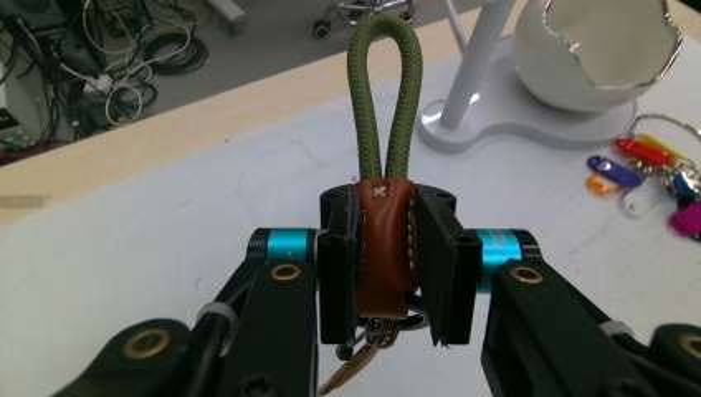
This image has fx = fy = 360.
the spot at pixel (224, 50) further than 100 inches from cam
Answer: no
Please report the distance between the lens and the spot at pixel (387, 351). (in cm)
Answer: 24.8 centimeters
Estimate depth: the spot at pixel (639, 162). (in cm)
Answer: 33.8 centimeters
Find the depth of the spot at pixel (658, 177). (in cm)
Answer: 33.7 centimeters
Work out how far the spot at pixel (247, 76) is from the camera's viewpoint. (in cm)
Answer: 130.6 centimeters
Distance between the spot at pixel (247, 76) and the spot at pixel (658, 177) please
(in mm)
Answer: 1252 millimeters
